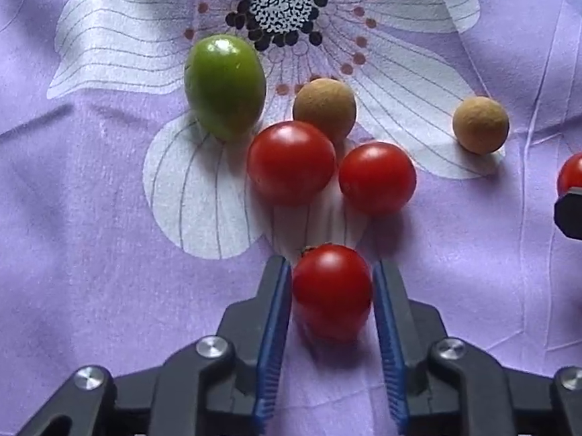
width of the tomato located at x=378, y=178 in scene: 28 mm
